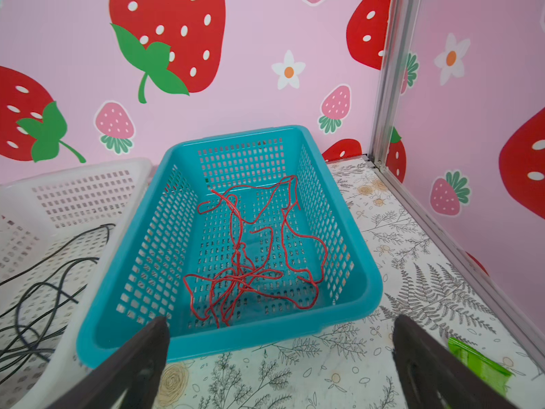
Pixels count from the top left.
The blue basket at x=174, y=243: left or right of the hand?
Left.

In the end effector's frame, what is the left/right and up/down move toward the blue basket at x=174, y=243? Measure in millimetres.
160 millimetres to the left and 117 millimetres down.

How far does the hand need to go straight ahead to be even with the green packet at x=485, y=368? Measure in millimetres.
Roughly 71 millimetres.

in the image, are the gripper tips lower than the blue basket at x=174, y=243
Yes.

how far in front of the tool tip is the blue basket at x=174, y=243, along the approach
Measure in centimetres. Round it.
Roughly 21 centimetres.

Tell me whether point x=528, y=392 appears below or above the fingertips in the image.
Below.

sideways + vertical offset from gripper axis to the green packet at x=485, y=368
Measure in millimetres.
200 millimetres to the right and 149 millimetres down.

